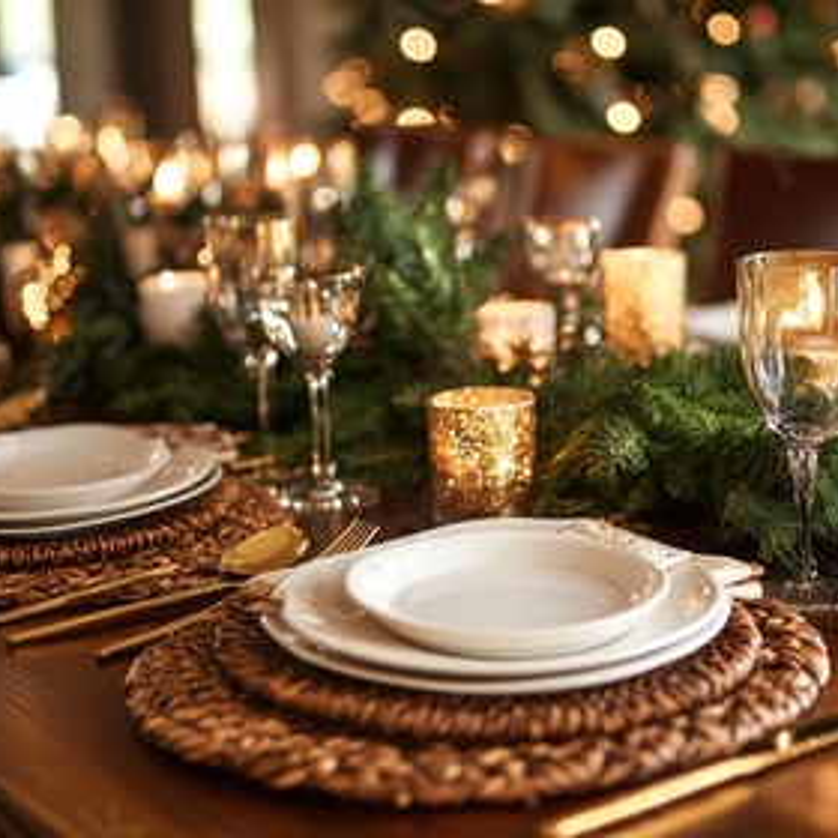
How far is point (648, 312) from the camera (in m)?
1.823
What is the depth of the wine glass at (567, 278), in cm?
186.9
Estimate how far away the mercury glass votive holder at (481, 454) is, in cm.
141.4
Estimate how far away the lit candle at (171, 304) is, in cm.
196.4
